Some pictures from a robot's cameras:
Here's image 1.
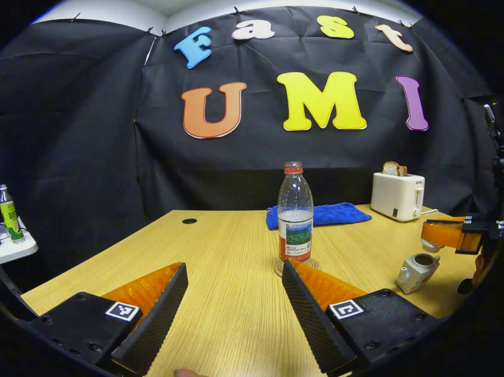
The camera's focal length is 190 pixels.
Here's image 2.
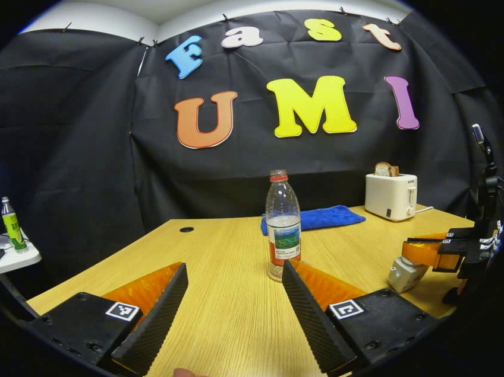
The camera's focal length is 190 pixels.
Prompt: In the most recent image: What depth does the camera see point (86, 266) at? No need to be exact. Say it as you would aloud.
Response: Fifty centimetres

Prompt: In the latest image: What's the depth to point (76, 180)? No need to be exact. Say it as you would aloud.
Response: Fifty-one centimetres

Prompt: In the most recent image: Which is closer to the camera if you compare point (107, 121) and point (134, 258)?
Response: Point (134, 258)

